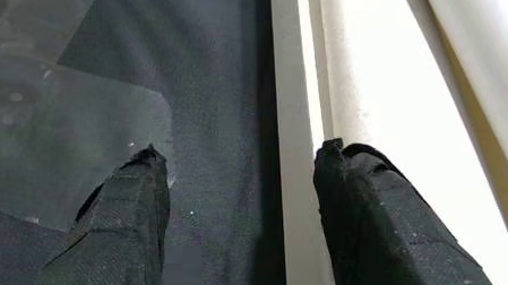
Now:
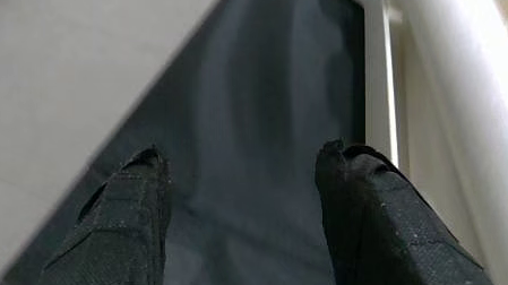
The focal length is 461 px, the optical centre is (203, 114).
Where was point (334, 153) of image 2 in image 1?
on the gripper
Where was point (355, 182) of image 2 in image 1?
on the gripper
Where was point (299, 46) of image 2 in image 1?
out of view
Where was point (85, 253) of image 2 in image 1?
on the gripper
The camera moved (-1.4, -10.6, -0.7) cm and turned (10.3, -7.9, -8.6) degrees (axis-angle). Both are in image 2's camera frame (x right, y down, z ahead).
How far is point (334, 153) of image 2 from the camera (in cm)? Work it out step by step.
In image 1: it moves with the camera, so can't triangulate
Depth ≈ 9.6 cm
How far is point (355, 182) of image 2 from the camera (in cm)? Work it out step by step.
In image 1: it moves with the camera, so can't triangulate
Depth ≈ 8.2 cm
